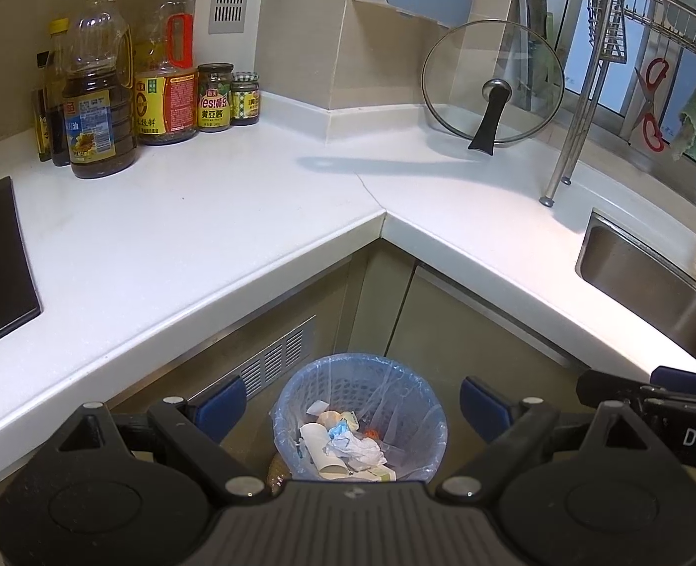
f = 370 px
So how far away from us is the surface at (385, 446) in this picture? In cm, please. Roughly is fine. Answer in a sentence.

Seen from the camera, the surface at (385, 446) lies at a depth of 55 centimetres.

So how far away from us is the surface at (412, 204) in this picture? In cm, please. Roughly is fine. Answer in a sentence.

Seen from the camera, the surface at (412, 204) lies at a depth of 48 centimetres.

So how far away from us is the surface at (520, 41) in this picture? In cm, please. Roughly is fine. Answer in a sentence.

Seen from the camera, the surface at (520, 41) lies at a depth of 70 centimetres.

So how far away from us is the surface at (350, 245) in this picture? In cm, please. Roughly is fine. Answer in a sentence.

Seen from the camera, the surface at (350, 245) lies at a depth of 42 centimetres.

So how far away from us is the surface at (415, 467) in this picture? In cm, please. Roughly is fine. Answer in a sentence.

Seen from the camera, the surface at (415, 467) lies at a depth of 48 centimetres.

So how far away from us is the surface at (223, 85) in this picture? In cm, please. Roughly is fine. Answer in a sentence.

Seen from the camera, the surface at (223, 85) lies at a depth of 56 centimetres.

